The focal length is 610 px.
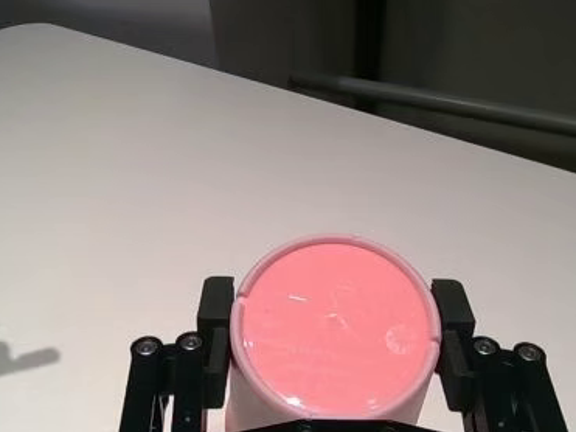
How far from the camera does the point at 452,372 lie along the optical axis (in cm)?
14.8

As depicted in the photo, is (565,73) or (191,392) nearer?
(191,392)

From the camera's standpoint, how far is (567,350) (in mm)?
310

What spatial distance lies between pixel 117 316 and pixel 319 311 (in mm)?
222

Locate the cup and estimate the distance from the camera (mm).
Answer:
(333, 344), 151 mm

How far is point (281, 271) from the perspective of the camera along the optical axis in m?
0.166

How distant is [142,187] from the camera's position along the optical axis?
1.464 feet

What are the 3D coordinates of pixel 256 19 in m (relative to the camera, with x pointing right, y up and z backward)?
(-0.036, 0.228, -0.714)

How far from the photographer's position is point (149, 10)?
2.177 feet

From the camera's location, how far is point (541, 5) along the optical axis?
0.809 meters

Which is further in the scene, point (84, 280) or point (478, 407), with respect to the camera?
point (84, 280)

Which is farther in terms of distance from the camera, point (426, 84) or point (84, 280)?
point (426, 84)

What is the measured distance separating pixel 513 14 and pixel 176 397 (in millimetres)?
839

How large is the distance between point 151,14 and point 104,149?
24.3 cm

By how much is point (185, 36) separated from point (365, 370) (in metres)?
0.579

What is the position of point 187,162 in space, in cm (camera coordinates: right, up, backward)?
(-7.7, 4.1, -46.8)

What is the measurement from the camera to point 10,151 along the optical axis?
496 mm

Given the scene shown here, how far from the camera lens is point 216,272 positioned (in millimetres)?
372
